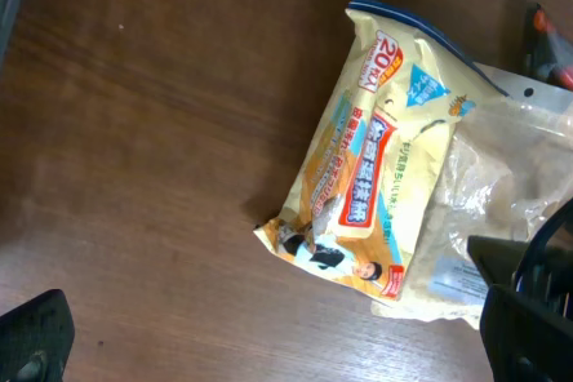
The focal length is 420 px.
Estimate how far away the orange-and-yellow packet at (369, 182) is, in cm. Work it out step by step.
Physical size ≈ 19.2 cm
Endpoints: (330, 279), (433, 30)
Size in the image = sqrt((433 - 330)^2 + (279 - 30)^2) = 269 px
Depth = focal length * physical size / size in the image = 420 * 19.2 / 269 = 30.0 cm
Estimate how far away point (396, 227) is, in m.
0.341
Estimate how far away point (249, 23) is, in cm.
31.9
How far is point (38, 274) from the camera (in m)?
0.321
